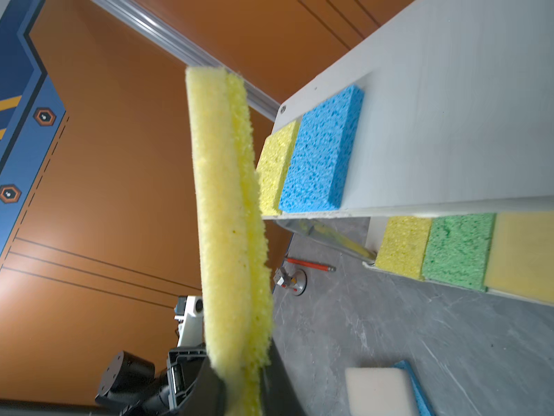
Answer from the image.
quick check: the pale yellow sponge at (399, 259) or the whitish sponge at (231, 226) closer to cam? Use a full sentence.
Of the pale yellow sponge at (399, 259) and the whitish sponge at (231, 226), nearest the camera position is the whitish sponge.
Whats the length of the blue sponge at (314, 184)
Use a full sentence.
The maximum extent of the blue sponge at (314, 184) is roughly 4.8 in.
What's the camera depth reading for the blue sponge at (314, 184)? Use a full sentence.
In camera coordinates, the blue sponge at (314, 184) has a depth of 9.0 in.
